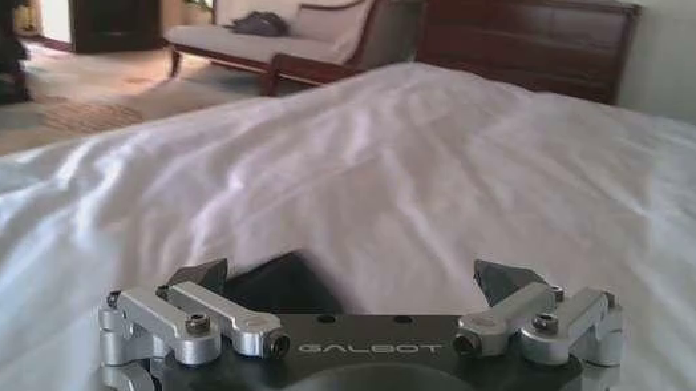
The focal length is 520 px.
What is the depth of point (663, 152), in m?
0.98
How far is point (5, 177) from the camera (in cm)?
62.4
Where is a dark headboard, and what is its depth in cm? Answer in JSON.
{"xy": [535, 40], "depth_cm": 281.9}
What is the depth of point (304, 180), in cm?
67.6
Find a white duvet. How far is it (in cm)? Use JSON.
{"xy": [408, 172], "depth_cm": 74.6}
